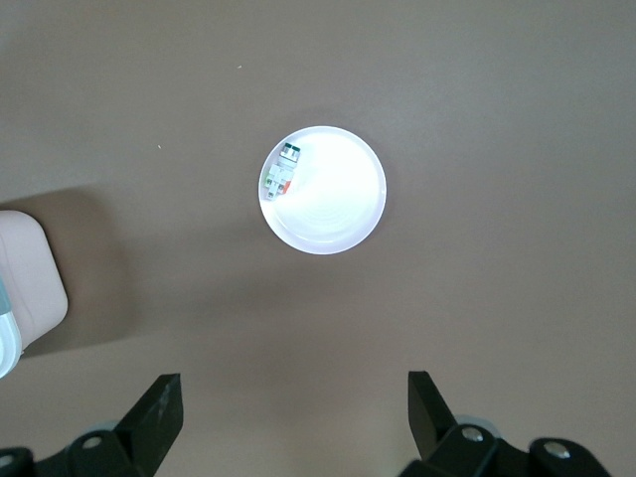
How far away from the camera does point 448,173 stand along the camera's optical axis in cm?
55.6

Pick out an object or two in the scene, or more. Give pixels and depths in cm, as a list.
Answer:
- pink plate (333, 214): 57.4 cm
- small white-and-green component (281, 171): 53.3 cm

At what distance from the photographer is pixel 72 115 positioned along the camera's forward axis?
22.46 inches

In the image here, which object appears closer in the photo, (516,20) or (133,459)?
(133,459)

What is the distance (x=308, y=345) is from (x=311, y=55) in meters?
0.437

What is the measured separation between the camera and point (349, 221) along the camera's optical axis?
1.881 feet

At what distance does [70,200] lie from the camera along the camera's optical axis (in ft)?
1.954

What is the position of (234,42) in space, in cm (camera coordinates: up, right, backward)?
(27.9, -12.1, -53.8)

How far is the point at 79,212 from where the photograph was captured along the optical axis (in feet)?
1.963

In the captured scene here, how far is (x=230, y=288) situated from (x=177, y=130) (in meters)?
0.252

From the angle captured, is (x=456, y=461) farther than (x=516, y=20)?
No

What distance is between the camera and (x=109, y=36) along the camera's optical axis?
54.5 centimetres

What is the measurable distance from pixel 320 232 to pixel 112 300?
1.179ft

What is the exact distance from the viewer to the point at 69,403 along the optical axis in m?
0.665

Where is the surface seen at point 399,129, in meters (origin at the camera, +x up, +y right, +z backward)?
(0.158, 0.114, -0.549)

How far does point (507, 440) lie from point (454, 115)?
1.745 ft

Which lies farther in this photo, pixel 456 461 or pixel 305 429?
pixel 305 429

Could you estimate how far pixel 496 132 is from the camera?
541mm
